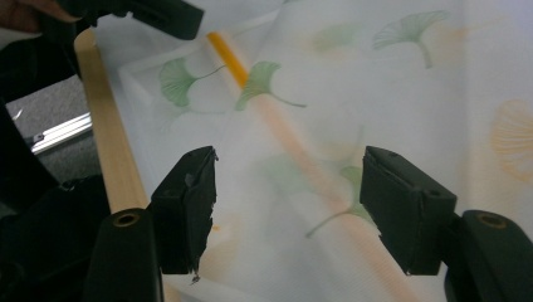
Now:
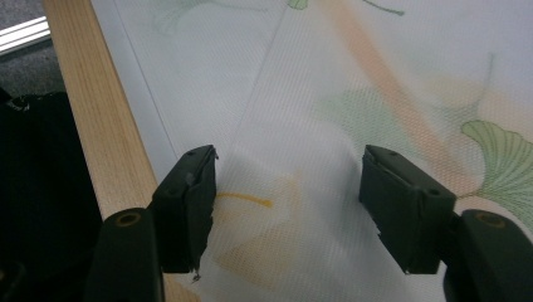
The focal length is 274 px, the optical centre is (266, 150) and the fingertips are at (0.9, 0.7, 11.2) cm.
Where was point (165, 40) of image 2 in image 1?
[163, 137]
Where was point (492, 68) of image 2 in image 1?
[361, 134]
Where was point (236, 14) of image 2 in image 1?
[205, 117]
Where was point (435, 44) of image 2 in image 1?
[326, 123]
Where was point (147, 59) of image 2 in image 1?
[152, 149]
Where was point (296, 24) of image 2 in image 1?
[239, 119]
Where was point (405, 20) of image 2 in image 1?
[307, 110]
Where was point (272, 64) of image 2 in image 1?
[224, 145]
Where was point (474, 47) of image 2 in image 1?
[350, 122]
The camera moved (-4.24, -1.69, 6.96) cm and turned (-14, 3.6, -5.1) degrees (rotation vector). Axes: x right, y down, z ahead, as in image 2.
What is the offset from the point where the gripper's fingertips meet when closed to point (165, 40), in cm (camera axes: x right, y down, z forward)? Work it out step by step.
Match in image 1: (163, 137)
Lens distortion: small
With the camera's turn undone = (163, 137) rotated by (14, -3.6, 5.1) degrees = (142, 56)
Shift in x = 142 - 165 = -23 px
Pixels from centre = 142 - 266 = -124 px
Depth = (focal length × move right - pixels from centre × move ahead) / shift = (274 × (-4.24) - (-124) × 6.96) / (-23) = (-1161.76 - (-863.04)) / (-23) = -298.72 / (-23) = 13.0 cm
Right of the camera = (x - centre x) × depth / focal length = (165 - 266) × 13.0 / 274 = -4.8 cm
Down from the camera = (y - centre y) × depth / focal length = (40 - 150) × 13.0 / 274 = -5.2 cm
Offset = (right, down, depth) - fingertips = (-4.8, -5.2, 13.0) - (0.9, 0.7, 11.2) = (-5.7, -5.9, 1.8) cm
Would the fingertips close on that exact spot? no
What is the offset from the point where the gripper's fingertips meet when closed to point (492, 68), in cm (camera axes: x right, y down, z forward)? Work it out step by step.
Match in image 1: (361, 134)
Lens distortion: small
With the camera's turn undone = (361, 134) rotated by (14, -3.6, 5.1) degrees = (350, 74)
Shift in x = 350 - 492 = -142 px
Pixels from centre = 350 - 266 = 84 px
Depth = (focal length × move right - pixels from centre × move ahead) / shift = (274 × (-4.24) - 84 × 6.96) / (-142) = (-1161.76 - 584.64) / (-142) = -1746.4 / (-142) = 12.3 cm
Right of the camera ≈ 10.3 cm
Down from the camera ≈ -3.7 cm
Offset = (right, down, depth) - fingertips = (10.3, -3.7, 12.3) - (0.9, 0.7, 11.2) = (9.4, -4.4, 1.1) cm
Would the fingertips close on that exact spot? no
